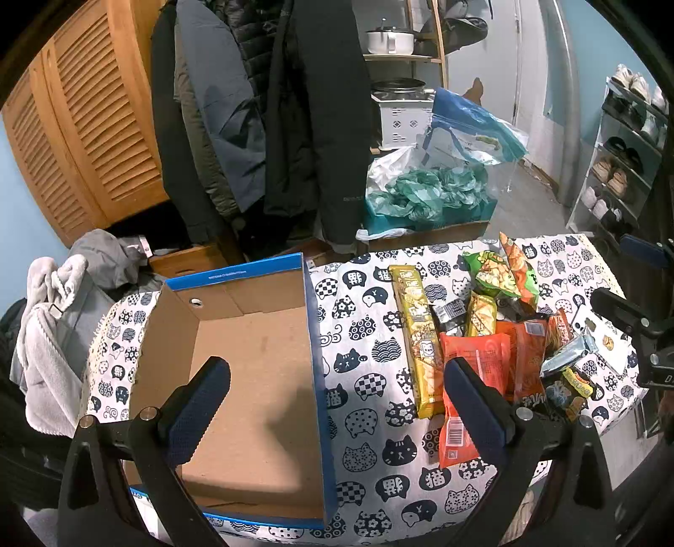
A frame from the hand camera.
Which is farther away in this picture, the point at (420, 249) or the point at (140, 425)?
It would be the point at (420, 249).

What margin of depth does the point at (409, 123) have over the point at (461, 340)? I need it in centimeters.
It's 38.6 centimeters farther away.

Please estimate how far the point at (409, 123) lies from the point at (548, 205). I need it in centimeters.
Approximately 112.1 centimeters.

How far is it from the point at (437, 323) over to the point at (420, 249)? I need it in centimeters.
Close to 15.3 centimeters.

